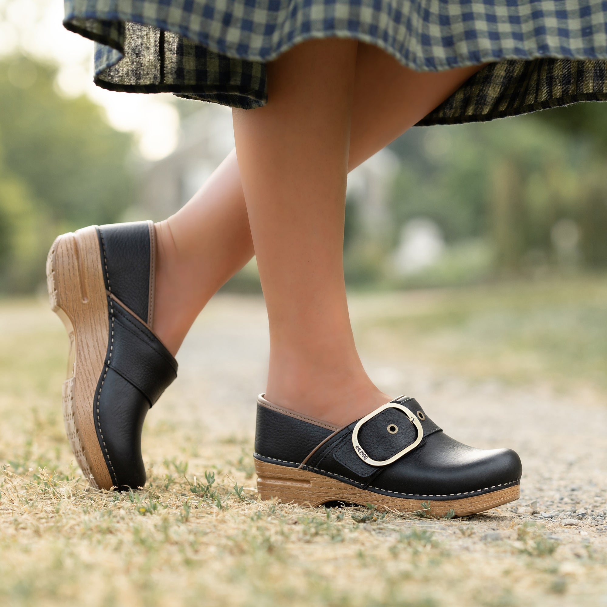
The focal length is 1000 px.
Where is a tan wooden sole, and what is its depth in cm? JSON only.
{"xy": [349, 493], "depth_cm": 93.7}
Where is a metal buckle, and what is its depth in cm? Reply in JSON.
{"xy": [400, 453], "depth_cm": 92.5}
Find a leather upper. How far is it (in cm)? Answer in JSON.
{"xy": [380, 444], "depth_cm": 93.1}
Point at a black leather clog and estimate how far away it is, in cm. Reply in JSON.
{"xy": [108, 345], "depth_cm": 100.3}
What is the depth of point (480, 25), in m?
0.81
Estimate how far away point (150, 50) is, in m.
0.90
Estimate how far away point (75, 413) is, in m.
0.98
